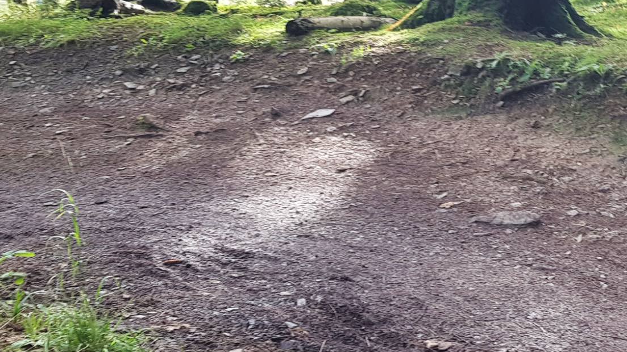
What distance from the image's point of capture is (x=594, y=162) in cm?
634

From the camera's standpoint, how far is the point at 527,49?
316 inches

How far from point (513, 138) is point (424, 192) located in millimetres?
1335

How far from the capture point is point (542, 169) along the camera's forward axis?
6399mm

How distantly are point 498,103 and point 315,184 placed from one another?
2.35m

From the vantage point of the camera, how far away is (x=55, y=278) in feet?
14.4

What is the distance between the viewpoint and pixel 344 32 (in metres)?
9.92

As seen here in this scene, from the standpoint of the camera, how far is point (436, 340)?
3.90 metres

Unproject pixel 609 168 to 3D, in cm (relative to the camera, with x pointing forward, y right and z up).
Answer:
(623, 258, 6)

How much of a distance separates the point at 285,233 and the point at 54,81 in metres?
5.25

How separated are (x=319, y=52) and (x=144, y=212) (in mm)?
4185

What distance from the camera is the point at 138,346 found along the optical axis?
11.2 feet

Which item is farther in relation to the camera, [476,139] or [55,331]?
[476,139]

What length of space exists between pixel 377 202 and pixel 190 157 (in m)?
2.07

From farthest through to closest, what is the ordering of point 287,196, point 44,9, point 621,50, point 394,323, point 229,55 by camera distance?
point 44,9, point 229,55, point 621,50, point 287,196, point 394,323

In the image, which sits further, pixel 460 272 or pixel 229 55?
pixel 229 55

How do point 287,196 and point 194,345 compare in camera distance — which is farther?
point 287,196

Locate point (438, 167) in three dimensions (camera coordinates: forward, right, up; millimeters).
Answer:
(6686, 1148, 81)

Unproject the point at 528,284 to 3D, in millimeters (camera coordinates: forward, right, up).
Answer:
(4644, 1377, -698)

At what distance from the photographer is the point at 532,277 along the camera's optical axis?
475 cm

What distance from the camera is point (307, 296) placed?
435 centimetres

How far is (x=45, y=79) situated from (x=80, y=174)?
3.21 meters

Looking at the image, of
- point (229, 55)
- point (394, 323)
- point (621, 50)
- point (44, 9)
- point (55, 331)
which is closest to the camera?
point (55, 331)
